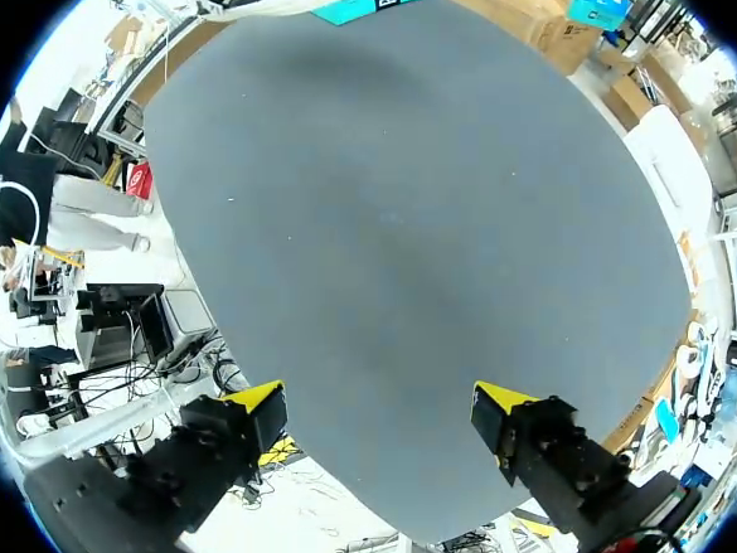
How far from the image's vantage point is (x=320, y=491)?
1.052m

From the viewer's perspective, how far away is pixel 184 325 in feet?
2.893

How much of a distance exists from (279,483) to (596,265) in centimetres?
165.6

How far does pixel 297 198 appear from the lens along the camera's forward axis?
309 millimetres

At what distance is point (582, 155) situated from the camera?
0.257 meters

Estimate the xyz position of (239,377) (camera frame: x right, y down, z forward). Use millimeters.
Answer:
(-564, 435, 999)

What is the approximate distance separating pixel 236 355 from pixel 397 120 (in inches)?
14.76

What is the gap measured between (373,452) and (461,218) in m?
0.305

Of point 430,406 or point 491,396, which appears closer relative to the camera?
point 491,396

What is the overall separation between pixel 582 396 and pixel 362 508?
136.6cm

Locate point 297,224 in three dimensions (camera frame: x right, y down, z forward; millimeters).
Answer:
(-85, -62, 307)

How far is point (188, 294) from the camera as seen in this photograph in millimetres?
1011

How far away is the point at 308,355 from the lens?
0.299 meters

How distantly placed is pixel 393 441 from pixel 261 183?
14.67 inches

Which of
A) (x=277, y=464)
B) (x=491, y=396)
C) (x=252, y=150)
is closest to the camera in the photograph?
(x=491, y=396)

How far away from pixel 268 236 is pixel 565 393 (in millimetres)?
435

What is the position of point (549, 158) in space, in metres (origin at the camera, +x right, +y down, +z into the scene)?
(0.239, -0.160, 0.265)

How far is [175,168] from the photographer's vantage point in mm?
351

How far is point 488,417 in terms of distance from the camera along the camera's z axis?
0.082m

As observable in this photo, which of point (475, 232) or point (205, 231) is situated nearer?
point (475, 232)

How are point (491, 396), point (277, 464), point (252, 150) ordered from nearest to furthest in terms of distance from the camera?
point (491, 396)
point (252, 150)
point (277, 464)

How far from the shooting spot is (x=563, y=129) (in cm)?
26.2
